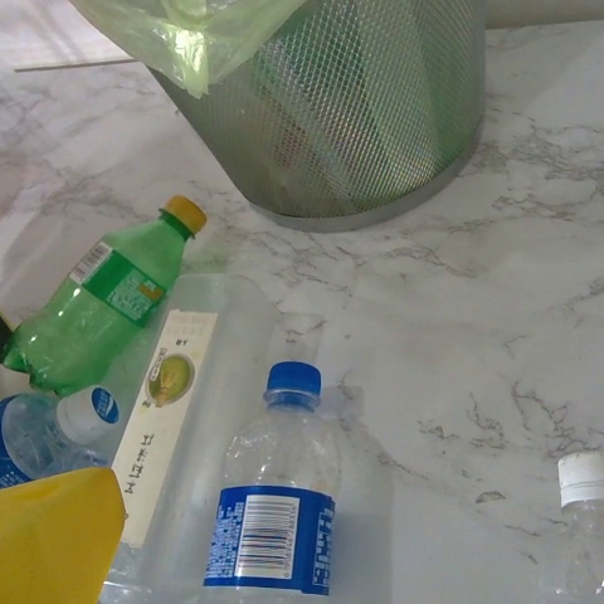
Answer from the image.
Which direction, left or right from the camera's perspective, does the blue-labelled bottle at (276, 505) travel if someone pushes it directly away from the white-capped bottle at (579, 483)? Left.
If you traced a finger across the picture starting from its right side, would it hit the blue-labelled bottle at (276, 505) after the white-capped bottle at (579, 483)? Yes.
